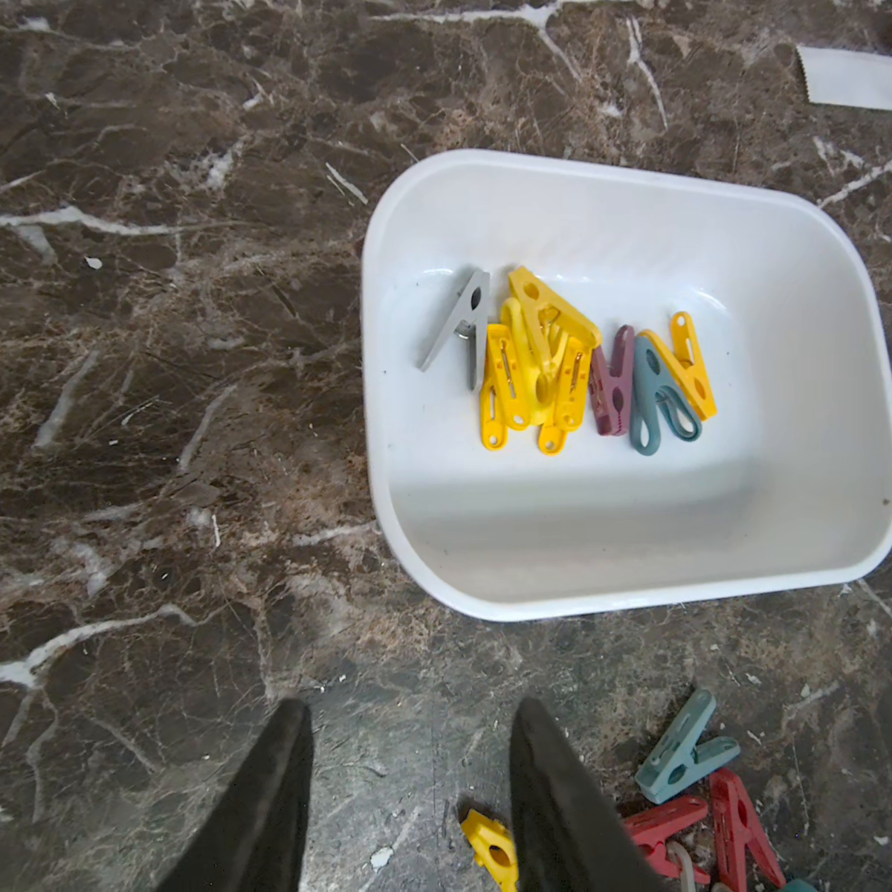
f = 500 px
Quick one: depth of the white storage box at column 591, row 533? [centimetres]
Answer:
24.9
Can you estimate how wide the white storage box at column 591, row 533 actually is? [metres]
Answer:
0.162
